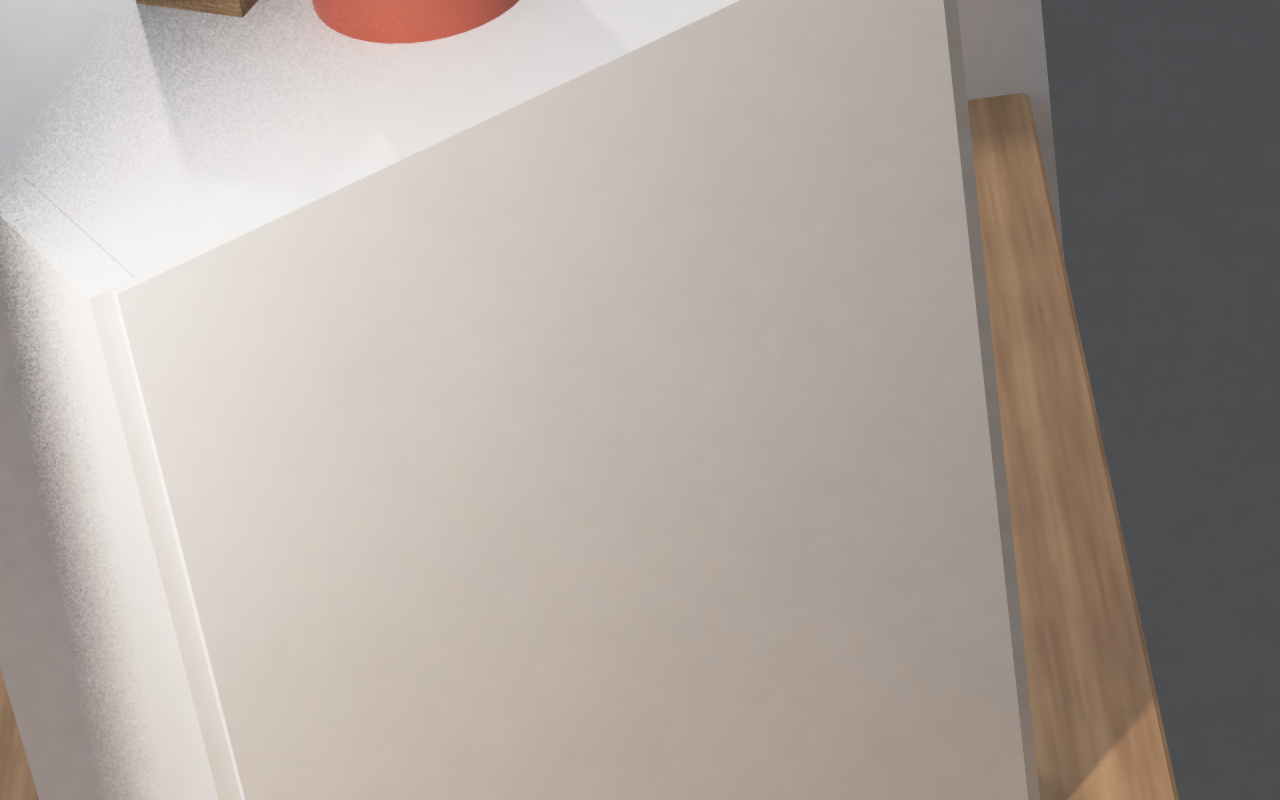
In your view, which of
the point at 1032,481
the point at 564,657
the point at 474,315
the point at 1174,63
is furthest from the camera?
the point at 1174,63

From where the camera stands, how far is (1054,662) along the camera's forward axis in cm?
176.9

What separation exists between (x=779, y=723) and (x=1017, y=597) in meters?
0.112

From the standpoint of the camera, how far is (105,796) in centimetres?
157.1

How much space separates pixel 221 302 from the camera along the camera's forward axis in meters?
1.339

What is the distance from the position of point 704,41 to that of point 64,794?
0.421 m

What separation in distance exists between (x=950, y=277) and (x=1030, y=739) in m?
0.232

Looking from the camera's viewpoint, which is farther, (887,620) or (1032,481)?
(1032,481)

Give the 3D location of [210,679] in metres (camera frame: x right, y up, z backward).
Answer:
(-0.141, -0.092, -1.412)

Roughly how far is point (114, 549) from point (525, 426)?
0.467ft

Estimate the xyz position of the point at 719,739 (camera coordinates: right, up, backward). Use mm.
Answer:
(29, -123, -1559)

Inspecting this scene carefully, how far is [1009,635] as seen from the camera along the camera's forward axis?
1.623 meters

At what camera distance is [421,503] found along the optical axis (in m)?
1.425

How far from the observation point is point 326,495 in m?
1.400

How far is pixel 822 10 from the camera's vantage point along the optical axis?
1.426 meters

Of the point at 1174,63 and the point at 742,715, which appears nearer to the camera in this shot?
the point at 742,715

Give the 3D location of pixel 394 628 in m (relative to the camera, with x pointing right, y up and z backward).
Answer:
(-0.083, -0.077, -1.443)

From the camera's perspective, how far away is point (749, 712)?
1561 mm

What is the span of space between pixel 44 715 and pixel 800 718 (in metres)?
0.281

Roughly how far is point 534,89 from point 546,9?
48 mm

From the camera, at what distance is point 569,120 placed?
1.386 meters

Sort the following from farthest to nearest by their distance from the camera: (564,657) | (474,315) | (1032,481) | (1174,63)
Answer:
(1174,63) > (1032,481) > (564,657) > (474,315)
